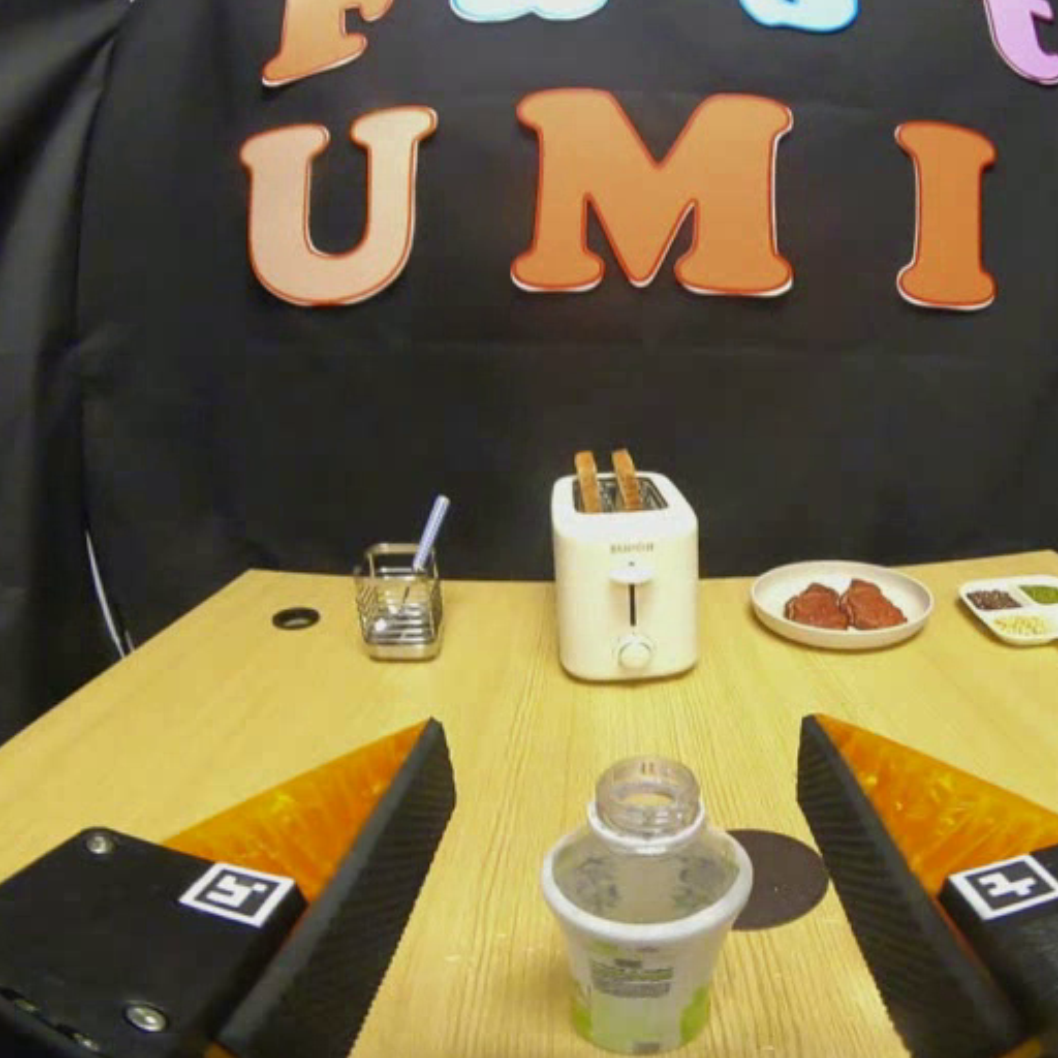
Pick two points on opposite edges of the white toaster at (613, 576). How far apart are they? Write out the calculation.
Real size ≈ 11.5 cm
Edges: (556, 580), (696, 572)
Size in the image = √((696 − 556)² + (580 − 572)²) = 140 px
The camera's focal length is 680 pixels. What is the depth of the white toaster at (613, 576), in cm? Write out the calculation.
Depth = focal length × real size / size in the image = 680 × 11.5 / 140 = 55.9 cm
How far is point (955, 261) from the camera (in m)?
0.82
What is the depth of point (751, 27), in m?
0.75
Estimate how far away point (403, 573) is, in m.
0.61
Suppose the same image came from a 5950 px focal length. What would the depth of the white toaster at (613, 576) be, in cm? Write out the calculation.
Depth = focal length × real size / size in the image = 5950 × 11.5 / 140 = 488.8 cm
